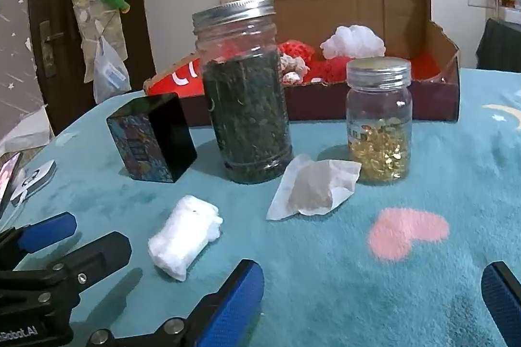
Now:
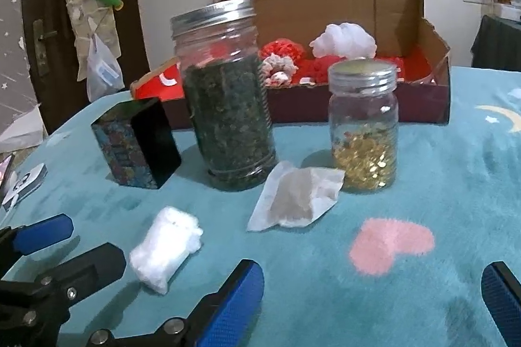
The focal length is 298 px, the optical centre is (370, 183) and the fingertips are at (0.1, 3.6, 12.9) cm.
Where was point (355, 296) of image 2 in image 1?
[375, 281]
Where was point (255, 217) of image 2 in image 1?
[274, 207]
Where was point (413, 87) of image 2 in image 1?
[424, 86]
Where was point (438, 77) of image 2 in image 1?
[448, 76]
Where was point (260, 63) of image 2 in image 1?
[278, 60]
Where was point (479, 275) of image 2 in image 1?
[483, 270]
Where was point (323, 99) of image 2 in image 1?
[340, 95]
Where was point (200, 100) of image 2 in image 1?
[221, 93]
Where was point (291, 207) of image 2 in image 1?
[309, 197]
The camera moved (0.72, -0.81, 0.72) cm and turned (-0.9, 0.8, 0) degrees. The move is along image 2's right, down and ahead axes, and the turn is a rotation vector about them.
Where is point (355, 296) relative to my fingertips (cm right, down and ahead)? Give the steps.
Match in image 1: (375, 281)
Lens distortion: too large to triangulate
Estimated depth ≈ 13.2 cm
Right of the camera ≈ -0.7 cm
Down from the camera ≈ 5.3 cm
From the fingertips = (right, down, depth) - fingertips = (-0.7, 5.3, 13.2) - (0.1, 3.6, 12.9) = (-0.8, 1.7, 0.3) cm
Between the fingers? maybe
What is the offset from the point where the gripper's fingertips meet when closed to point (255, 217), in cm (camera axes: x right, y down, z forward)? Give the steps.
Match in image 1: (274, 207)
Lens distortion: small
Corrected for the turn = (274, 207) rotated by (0.9, -0.8, 0) degrees = (269, 202)
Disparity in y = 202 - 217 = -15 px
Pixels from centre = 202 - 183 = 19 px
Depth = (focal length * move down - pixels from centre * move ahead) / disparity = (298 * (-0.81) - 19 * 0.72) / (-15) = (-241.38 - 13.68) / (-15) = -255.06 / (-15) = 17.0 cm
Right of the camera ≈ -7.0 cm
Down from the camera ≈ 2.1 cm
From the fingertips = (right, down, depth) - fingertips = (-7.0, 2.1, 17.0) - (0.1, 3.6, 12.9) = (-7.1, -1.5, 4.1) cm
Between the fingers? no
